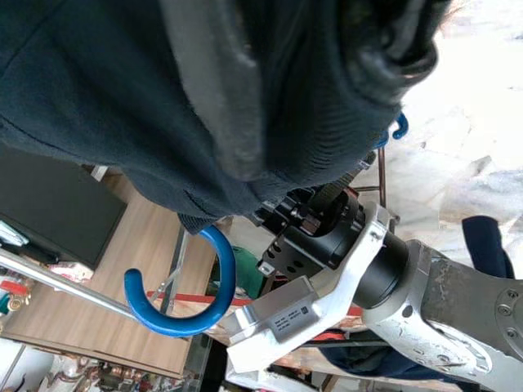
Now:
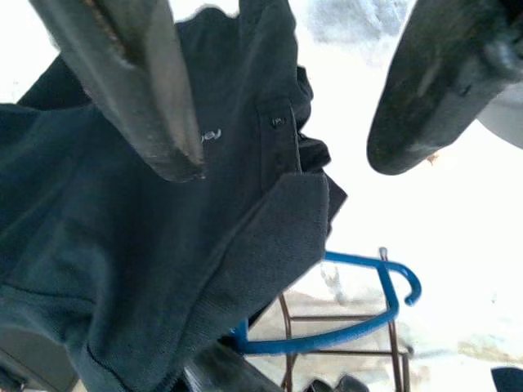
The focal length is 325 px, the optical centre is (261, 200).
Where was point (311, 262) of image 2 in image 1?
moved
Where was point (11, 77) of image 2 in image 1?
out of view
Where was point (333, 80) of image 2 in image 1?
out of view
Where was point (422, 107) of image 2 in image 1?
on the gripper
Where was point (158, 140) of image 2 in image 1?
on the gripper
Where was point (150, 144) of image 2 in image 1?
on the gripper
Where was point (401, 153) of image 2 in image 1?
on the gripper
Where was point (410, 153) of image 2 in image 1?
on the gripper
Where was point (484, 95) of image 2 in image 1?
on the gripper
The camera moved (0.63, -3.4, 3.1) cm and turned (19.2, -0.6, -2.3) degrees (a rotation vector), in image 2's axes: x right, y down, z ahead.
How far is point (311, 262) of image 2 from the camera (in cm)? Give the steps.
Match in image 1: it moved, so can't triangulate
Estimated depth ~ 10.8 cm
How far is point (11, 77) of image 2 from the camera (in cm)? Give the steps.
Match in image 1: out of view, so can't triangulate
Estimated depth ~ 91.6 cm
